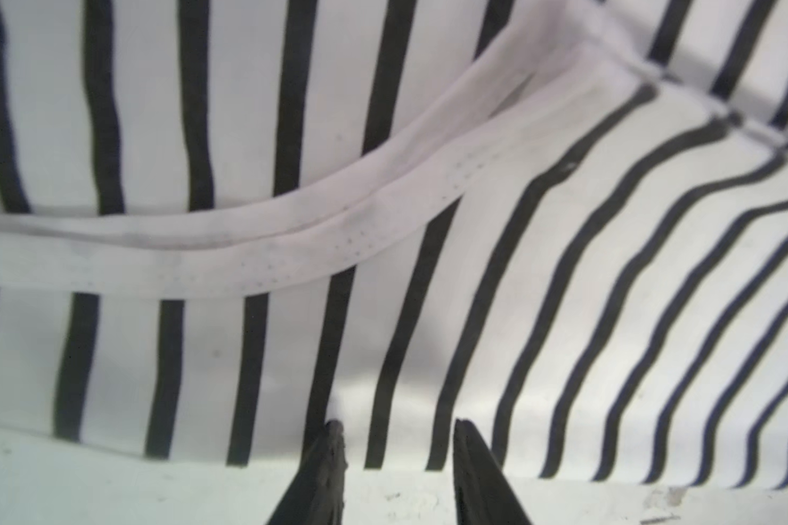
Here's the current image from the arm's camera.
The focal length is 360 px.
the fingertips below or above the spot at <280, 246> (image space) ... below
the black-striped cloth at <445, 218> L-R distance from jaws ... 0.011 m to the right
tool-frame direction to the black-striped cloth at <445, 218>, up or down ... up
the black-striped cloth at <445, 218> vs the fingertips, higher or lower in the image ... higher
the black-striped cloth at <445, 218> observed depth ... 0.089 m
